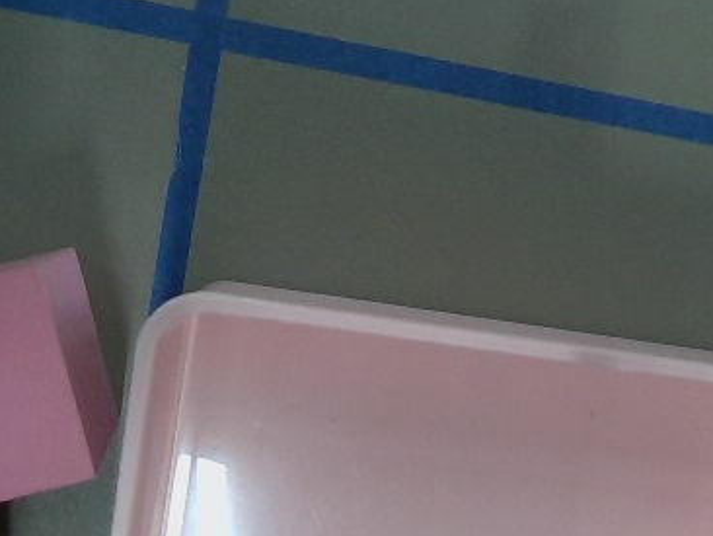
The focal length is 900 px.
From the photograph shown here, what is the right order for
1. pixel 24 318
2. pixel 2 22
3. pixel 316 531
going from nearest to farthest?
pixel 24 318
pixel 2 22
pixel 316 531

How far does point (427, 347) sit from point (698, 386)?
0.10m

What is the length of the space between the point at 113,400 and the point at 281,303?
4.86 inches

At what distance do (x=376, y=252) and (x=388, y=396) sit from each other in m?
0.05

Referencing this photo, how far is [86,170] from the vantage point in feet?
0.93

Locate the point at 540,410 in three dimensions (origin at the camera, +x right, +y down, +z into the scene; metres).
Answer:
(0.064, 0.050, 0.314)

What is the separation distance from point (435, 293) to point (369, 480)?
0.07 metres

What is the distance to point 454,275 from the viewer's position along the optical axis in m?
0.31

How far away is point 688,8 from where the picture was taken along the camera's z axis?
0.31 metres

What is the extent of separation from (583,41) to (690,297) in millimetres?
95

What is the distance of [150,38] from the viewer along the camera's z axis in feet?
0.93

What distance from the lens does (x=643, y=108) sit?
0.31 m

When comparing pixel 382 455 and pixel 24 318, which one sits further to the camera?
pixel 382 455

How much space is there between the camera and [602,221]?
31.2cm

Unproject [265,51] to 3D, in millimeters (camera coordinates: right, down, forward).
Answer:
(-29, -68, 289)

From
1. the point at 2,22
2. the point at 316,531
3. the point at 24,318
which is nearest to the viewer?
the point at 24,318

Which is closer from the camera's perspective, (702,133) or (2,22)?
(2,22)

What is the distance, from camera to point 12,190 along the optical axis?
281 millimetres

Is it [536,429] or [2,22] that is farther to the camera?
[536,429]

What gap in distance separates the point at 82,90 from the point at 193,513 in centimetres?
14.4

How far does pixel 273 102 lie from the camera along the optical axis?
29.1 cm

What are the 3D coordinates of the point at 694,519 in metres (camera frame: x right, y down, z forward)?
(0.123, 0.091, 0.327)

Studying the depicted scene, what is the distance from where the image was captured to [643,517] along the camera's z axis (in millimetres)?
324
